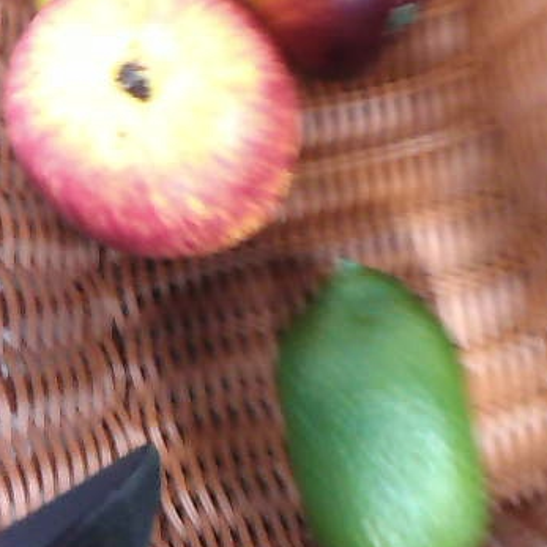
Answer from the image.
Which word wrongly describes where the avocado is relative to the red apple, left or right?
left
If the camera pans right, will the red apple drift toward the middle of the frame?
no
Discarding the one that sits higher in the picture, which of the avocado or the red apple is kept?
the avocado
